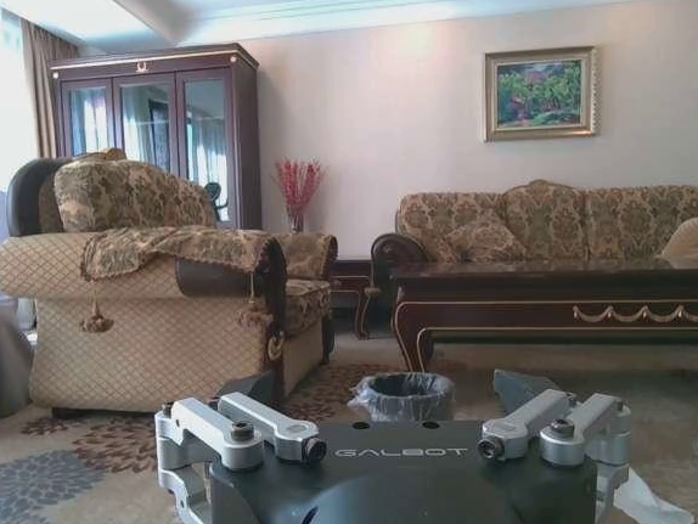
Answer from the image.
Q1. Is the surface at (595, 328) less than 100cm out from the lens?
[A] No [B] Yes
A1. [A] No

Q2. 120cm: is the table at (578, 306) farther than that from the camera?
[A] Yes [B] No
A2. [A] Yes

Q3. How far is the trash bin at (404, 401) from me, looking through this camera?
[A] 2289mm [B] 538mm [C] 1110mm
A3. [C] 1110mm

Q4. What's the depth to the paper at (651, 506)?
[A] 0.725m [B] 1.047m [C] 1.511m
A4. [B] 1.047m

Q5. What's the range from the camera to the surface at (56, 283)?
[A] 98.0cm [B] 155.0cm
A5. [B] 155.0cm

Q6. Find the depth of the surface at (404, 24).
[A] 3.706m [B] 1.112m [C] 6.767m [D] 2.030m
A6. [A] 3.706m

